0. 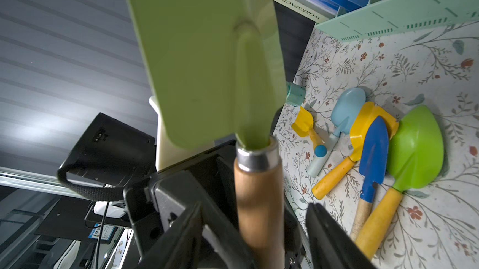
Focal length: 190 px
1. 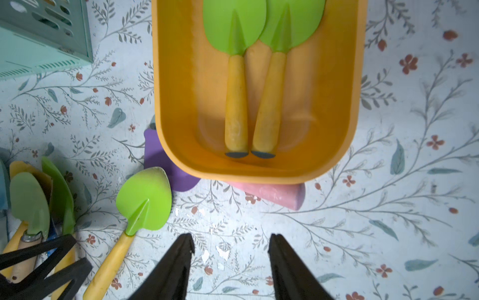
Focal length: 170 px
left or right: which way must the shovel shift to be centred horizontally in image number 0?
left
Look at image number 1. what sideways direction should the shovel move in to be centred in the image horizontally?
right
